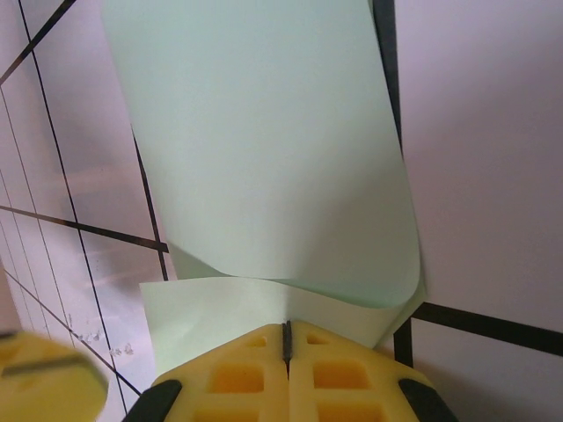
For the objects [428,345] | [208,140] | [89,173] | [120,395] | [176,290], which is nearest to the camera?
[428,345]

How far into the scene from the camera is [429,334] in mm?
67

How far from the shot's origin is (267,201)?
89 millimetres

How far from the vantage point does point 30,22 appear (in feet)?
0.580

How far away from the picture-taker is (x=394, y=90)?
0.199 feet

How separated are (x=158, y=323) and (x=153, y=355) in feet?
0.111

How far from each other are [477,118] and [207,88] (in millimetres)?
68

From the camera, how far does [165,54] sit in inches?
4.08

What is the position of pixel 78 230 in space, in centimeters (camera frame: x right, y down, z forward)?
(-12.2, 1.0, 20.7)

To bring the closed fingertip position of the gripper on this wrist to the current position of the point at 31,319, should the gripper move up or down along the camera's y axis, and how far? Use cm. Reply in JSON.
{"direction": "down", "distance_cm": 9.9}

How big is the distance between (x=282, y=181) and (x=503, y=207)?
0.151ft

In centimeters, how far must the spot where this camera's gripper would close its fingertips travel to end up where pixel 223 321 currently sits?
3.0

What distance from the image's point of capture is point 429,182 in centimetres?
6.0

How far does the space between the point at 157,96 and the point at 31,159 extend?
0.190 meters

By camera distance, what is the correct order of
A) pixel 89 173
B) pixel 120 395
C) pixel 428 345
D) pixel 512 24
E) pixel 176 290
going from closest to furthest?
1. pixel 512 24
2. pixel 428 345
3. pixel 176 290
4. pixel 89 173
5. pixel 120 395

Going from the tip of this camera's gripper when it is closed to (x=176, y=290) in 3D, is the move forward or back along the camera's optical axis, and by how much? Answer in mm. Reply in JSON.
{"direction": "forward", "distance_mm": 38}

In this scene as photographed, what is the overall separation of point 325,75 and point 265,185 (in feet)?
0.101

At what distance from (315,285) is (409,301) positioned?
0.024m

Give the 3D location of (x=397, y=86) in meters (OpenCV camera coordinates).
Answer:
(0.020, -0.022, 0.060)

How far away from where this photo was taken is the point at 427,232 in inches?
2.47

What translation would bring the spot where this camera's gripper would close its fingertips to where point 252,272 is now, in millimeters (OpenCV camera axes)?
(-10, -18, 7)

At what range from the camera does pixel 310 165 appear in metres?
0.076

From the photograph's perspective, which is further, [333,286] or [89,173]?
[89,173]

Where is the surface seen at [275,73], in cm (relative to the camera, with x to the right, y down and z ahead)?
(-0.1, -3.2, 7.7)

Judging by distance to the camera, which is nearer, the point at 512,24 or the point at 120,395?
the point at 512,24

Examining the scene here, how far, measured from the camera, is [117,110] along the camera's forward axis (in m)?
0.134

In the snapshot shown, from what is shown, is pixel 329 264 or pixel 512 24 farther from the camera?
pixel 329 264
